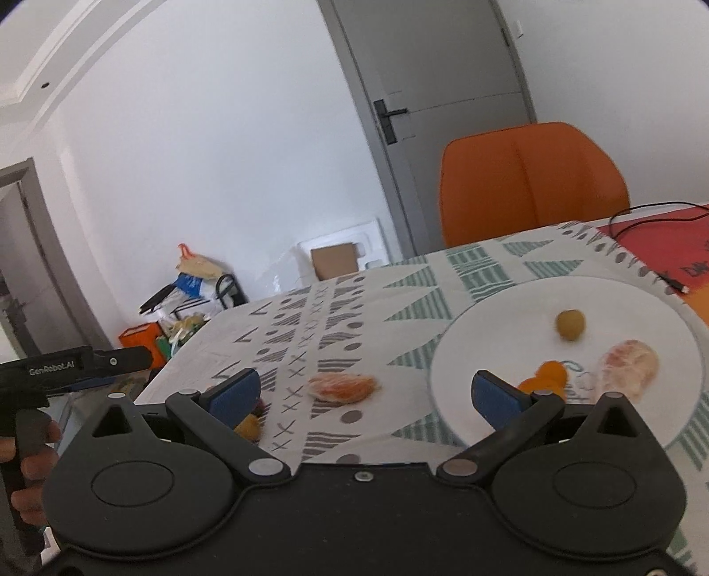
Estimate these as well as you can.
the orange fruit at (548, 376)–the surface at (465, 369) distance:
64 mm
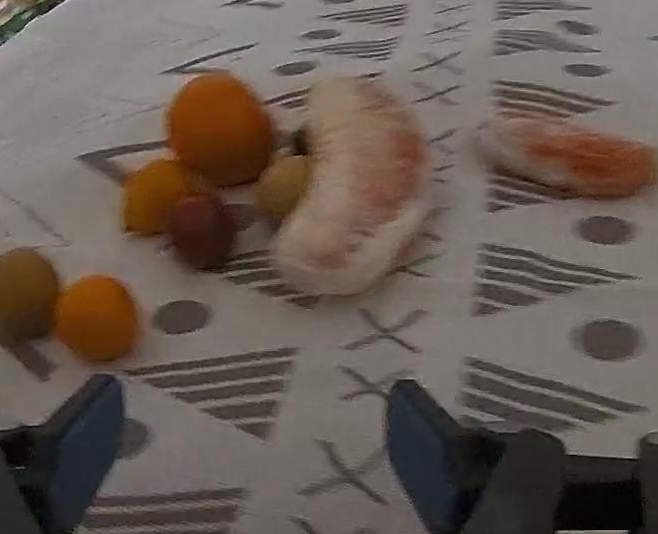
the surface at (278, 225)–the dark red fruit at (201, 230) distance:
25 mm
